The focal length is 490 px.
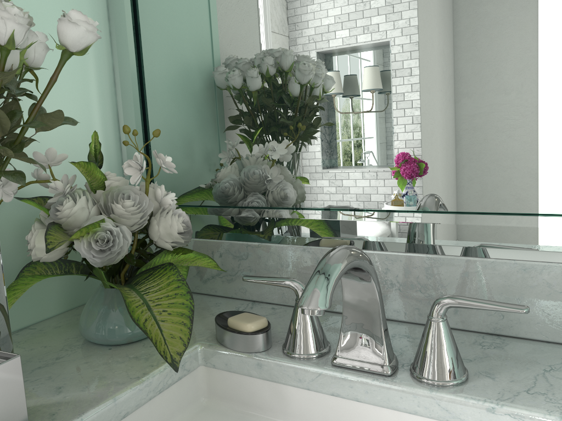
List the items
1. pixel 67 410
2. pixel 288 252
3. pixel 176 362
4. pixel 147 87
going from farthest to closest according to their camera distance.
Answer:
pixel 147 87, pixel 288 252, pixel 176 362, pixel 67 410

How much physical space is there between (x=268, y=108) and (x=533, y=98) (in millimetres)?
490

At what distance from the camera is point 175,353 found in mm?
762

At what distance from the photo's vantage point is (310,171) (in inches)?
38.7

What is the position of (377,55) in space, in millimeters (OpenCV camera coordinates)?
(176, -245, 886)

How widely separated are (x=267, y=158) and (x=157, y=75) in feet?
1.17

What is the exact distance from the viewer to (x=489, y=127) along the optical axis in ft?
2.65

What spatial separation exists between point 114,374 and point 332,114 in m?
0.60

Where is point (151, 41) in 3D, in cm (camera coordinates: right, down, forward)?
(-31, -35, 115)

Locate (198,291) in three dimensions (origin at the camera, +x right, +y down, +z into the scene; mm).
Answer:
(-196, 242, 1154)

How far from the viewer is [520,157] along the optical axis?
0.79 meters

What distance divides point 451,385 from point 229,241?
566 mm

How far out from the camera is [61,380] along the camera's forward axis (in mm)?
766

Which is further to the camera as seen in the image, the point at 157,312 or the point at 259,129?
the point at 259,129

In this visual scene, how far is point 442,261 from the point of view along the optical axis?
2.82 feet

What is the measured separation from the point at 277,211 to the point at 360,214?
184 mm

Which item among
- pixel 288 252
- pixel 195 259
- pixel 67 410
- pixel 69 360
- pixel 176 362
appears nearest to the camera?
pixel 67 410

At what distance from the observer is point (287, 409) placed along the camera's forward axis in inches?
31.3

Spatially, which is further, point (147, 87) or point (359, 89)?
point (147, 87)

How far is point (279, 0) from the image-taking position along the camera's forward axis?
3.18 ft

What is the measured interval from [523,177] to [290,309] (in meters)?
0.52

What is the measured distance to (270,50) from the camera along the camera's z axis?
3.26ft

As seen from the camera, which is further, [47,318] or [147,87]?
[147,87]
